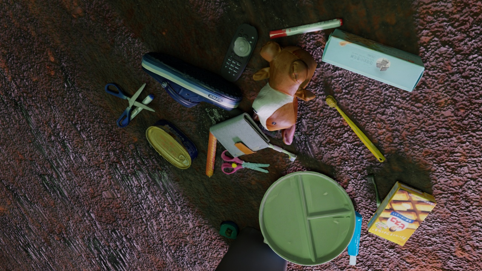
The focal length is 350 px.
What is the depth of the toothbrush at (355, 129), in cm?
74.7
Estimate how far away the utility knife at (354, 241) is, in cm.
88.2
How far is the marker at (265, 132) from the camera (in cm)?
82.4
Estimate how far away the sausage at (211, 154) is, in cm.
91.0
